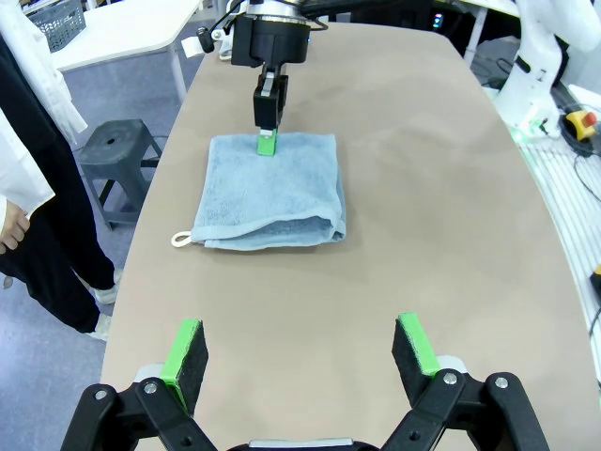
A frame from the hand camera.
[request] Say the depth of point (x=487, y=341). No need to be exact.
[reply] 33 cm
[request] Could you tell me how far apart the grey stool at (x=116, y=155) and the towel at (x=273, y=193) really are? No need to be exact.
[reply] 102 cm
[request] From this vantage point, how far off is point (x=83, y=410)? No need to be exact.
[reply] 7 cm
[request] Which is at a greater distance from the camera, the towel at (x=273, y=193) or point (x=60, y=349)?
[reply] point (x=60, y=349)
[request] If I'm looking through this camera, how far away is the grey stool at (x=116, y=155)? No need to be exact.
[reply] 116 cm
